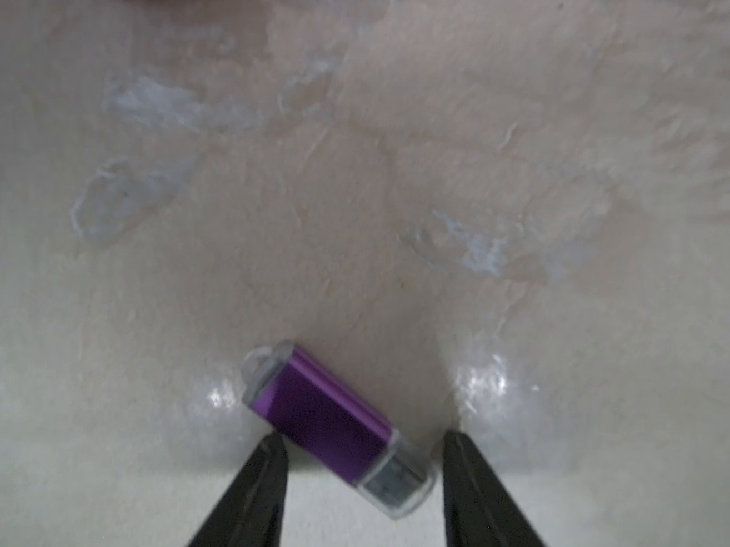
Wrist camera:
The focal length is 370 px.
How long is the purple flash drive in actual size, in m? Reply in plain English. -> A ruler laid along the purple flash drive would read about 0.054 metres.
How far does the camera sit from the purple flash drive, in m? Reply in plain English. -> Seen from the camera, the purple flash drive lies at a depth of 0.085 metres.
